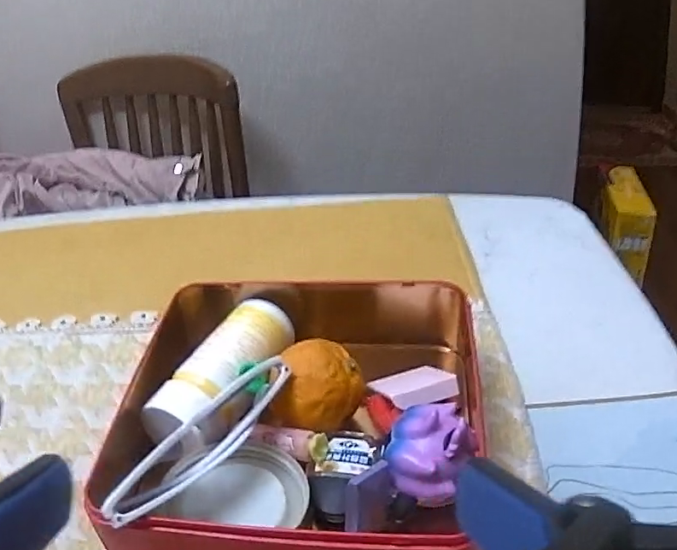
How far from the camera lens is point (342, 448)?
33.0cm

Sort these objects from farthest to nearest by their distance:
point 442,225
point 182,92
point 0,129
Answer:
1. point 0,129
2. point 182,92
3. point 442,225

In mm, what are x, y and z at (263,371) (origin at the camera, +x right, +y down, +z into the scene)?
(-40, 51, 336)

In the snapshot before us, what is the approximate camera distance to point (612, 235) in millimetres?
1500

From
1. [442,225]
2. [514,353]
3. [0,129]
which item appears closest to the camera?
[514,353]

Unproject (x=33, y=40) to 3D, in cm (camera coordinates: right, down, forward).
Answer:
(-61.8, -50.0, 115.1)

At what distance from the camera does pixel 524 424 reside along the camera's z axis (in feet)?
1.212

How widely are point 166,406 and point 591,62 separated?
2.923m

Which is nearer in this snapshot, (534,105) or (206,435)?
(206,435)

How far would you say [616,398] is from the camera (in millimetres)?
382

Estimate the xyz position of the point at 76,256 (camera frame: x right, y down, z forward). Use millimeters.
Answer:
(-247, -20, 567)

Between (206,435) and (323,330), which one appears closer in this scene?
(206,435)

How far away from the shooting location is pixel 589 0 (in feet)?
8.379

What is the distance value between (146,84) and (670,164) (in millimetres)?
2155

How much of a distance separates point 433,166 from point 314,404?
3.534 feet

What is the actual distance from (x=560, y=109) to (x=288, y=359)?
3.723 feet

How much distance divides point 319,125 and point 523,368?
0.965 meters

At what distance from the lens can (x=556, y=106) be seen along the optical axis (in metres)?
1.273

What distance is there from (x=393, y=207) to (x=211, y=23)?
771 millimetres

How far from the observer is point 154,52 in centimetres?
118.9

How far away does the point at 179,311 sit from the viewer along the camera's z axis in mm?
400

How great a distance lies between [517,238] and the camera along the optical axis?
1.801 ft
